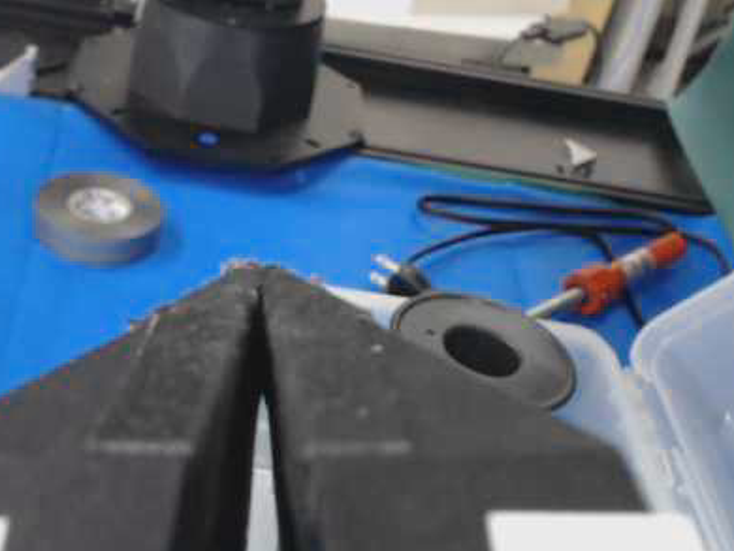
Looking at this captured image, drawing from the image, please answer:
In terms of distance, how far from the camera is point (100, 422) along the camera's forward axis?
96 millimetres

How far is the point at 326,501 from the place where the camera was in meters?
0.084

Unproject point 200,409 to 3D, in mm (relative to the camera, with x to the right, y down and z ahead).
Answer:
(-14, 11, 100)

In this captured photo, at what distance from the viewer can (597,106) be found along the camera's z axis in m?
0.930

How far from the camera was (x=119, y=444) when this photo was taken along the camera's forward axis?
0.297 ft

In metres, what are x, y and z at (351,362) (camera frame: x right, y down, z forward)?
(-0.001, 0.008, 0.113)

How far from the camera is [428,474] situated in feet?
0.284

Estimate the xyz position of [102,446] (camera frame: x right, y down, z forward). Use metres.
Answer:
(-0.020, 0.013, 0.090)

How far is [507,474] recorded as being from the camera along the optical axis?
3.40 inches

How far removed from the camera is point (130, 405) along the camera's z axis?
10.0 centimetres

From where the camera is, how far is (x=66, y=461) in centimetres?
8.8

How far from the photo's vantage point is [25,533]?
0.257 ft
